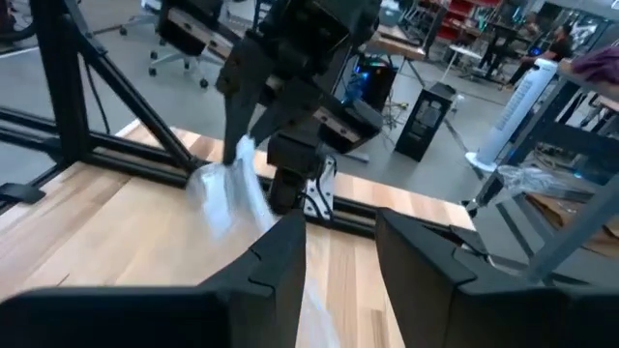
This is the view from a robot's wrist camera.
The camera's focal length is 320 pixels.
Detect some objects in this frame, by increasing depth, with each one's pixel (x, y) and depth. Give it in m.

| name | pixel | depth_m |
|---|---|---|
| black metal frame | [63, 35] | 0.413 |
| purple cloth | [602, 65] | 1.230 |
| cardboard box | [559, 213] | 1.351 |
| black computer tower | [433, 102] | 2.289 |

